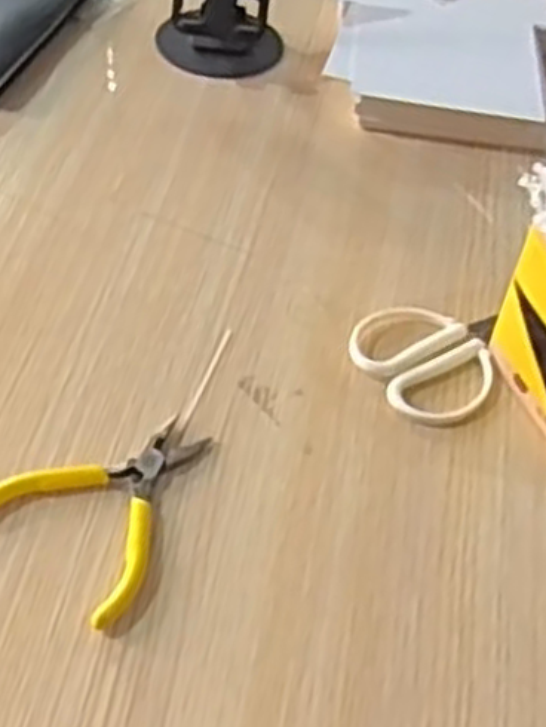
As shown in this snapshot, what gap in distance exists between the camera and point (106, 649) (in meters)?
0.464

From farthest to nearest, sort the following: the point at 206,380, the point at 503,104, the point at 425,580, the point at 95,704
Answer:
the point at 503,104 → the point at 206,380 → the point at 425,580 → the point at 95,704

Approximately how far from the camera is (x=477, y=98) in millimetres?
722

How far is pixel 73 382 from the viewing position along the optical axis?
0.564m

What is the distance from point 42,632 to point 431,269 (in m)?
0.320

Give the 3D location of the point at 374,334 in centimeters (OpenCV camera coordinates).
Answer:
(5.6, -1.7, 60.4)

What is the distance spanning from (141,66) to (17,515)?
0.396m

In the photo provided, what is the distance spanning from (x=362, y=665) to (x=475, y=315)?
22.8 centimetres

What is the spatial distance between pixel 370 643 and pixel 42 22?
535 millimetres

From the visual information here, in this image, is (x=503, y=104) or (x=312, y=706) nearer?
(x=312, y=706)

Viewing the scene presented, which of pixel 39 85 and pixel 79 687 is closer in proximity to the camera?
pixel 79 687

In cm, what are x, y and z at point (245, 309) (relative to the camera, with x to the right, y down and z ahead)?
(-1.6, -3.1, 61.2)

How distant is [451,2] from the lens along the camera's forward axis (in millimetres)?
813

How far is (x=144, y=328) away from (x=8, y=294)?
0.081 m

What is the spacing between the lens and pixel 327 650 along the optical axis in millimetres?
476

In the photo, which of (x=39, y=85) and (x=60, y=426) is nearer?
(x=60, y=426)

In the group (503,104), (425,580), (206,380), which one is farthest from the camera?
(503,104)

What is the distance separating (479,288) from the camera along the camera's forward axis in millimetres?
643

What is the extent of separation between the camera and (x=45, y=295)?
602 millimetres

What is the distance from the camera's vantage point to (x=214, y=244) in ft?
2.117

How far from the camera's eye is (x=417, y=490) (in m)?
0.539

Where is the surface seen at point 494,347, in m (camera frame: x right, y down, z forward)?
(0.121, -0.009, 0.597)

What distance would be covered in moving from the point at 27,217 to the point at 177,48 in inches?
8.75
